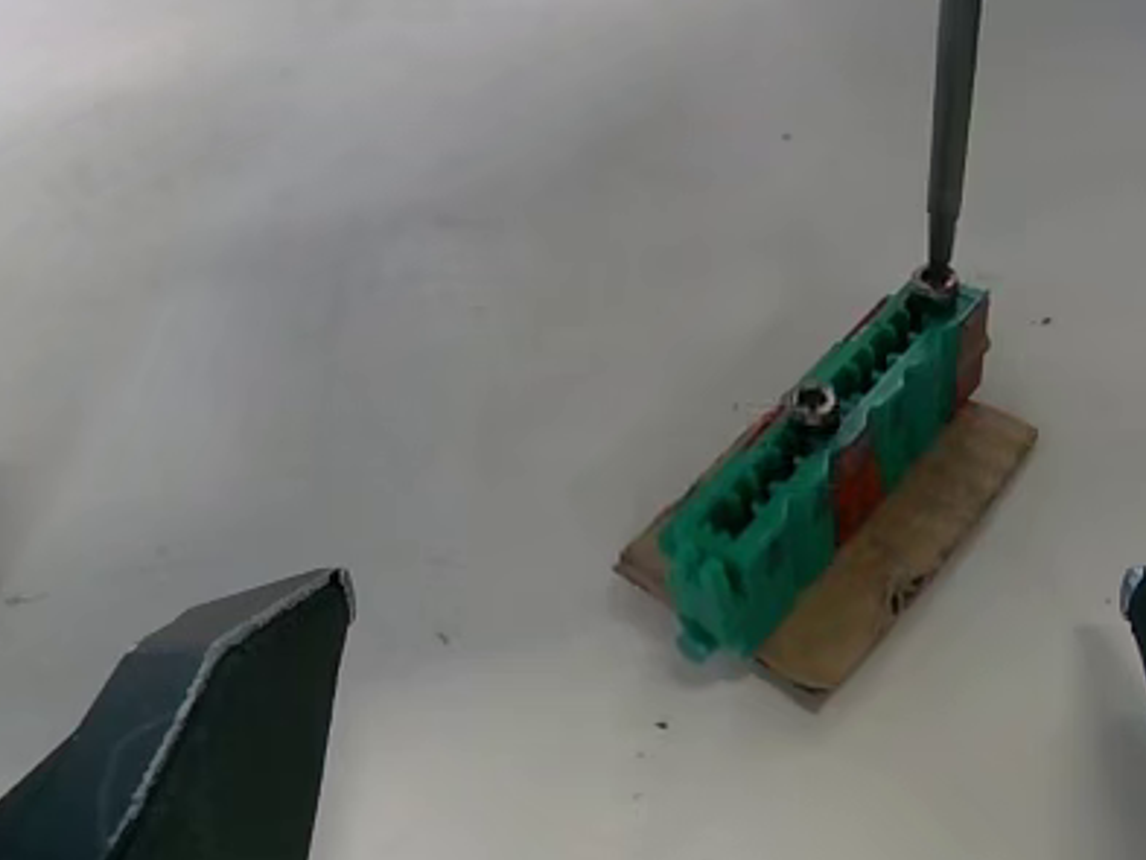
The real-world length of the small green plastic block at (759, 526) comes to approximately 4.6 centimeters.
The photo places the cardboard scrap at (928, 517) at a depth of 12.3 centimeters.
